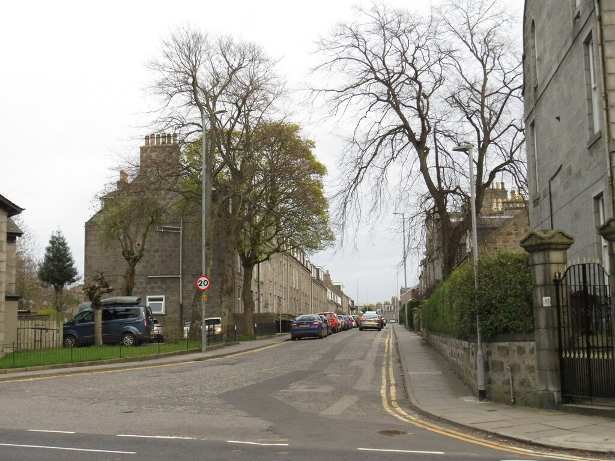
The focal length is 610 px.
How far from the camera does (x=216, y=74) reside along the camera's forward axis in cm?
3394

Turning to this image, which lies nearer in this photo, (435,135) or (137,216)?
(435,135)

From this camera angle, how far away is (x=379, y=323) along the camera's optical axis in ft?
179

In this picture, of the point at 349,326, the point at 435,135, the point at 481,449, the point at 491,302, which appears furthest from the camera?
the point at 349,326

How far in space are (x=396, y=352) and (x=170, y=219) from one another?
63.6 feet

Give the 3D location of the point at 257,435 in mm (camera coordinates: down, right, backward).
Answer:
(3094, -756, -9273)

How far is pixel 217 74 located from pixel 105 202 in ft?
34.6

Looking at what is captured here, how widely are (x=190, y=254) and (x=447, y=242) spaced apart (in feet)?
73.9

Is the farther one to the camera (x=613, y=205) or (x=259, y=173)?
(x=259, y=173)

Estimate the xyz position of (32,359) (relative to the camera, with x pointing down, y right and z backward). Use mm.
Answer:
(4365, -9287, -20734)

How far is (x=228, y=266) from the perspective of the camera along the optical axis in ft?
117

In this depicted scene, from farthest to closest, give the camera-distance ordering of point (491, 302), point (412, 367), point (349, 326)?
point (349, 326) > point (412, 367) > point (491, 302)

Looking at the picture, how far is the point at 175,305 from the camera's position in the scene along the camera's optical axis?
1652 inches

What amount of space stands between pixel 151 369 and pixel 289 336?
23.8 m

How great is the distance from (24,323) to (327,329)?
2064 cm

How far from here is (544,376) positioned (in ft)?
36.7

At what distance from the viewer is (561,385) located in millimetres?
11070

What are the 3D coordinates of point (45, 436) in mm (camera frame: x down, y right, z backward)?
(2989, -3798, -8906)

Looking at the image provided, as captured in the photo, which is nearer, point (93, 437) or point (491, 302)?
point (93, 437)

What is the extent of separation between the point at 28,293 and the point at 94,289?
27.7m

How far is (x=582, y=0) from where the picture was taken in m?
16.3

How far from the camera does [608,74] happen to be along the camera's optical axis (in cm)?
1466

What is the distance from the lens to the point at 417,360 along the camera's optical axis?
21422 millimetres
